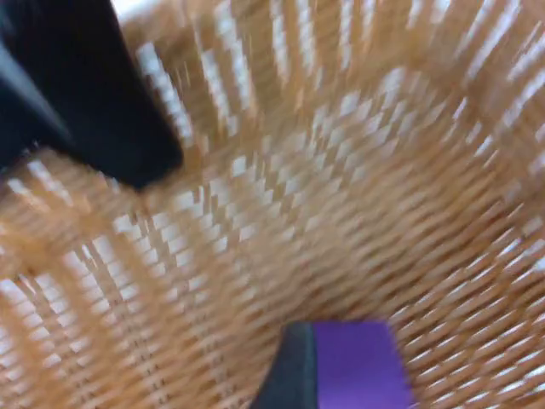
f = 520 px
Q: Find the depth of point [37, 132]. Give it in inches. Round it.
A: Approximately 7 in
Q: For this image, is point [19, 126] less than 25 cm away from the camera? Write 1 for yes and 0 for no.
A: 1
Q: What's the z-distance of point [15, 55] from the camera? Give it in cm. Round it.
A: Approximately 15 cm
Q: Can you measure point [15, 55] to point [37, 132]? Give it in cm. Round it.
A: Approximately 3 cm
